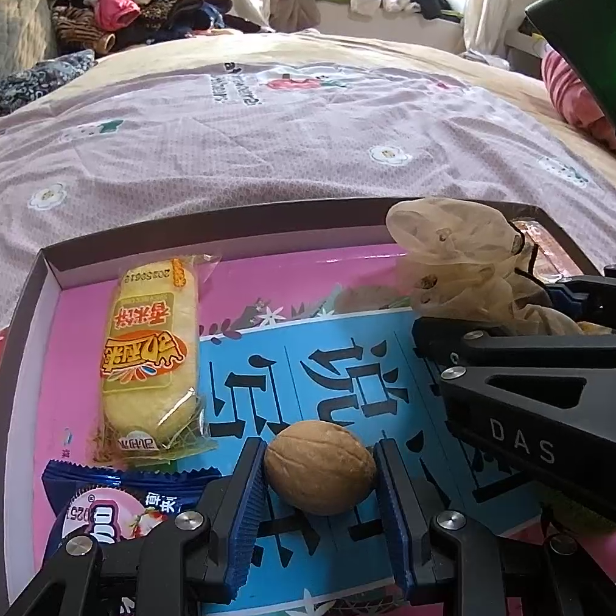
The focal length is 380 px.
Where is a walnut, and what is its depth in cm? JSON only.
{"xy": [321, 470], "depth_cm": 9.8}
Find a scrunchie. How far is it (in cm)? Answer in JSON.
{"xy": [458, 256], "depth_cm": 12.9}
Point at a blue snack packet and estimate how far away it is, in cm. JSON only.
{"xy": [111, 519], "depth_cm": 9.0}
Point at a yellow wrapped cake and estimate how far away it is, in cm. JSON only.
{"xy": [148, 353], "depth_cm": 12.3}
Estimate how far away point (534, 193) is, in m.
0.267
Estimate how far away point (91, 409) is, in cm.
13.5
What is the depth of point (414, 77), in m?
0.516
